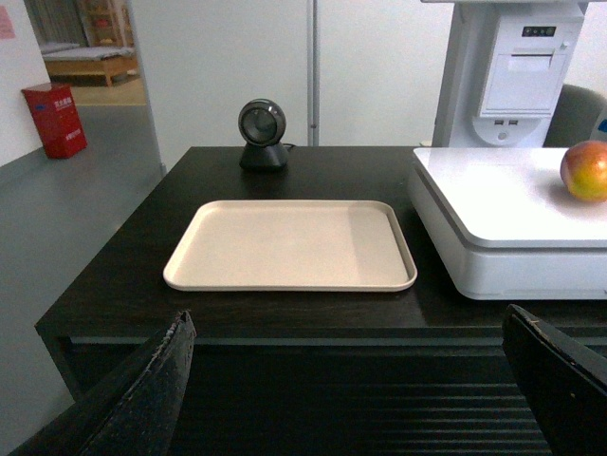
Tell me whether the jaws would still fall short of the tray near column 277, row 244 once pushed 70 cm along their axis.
no

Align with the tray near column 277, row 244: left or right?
left

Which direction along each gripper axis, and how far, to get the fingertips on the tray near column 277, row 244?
left 5.3 cm, down 20.7 cm, forward 37.2 cm

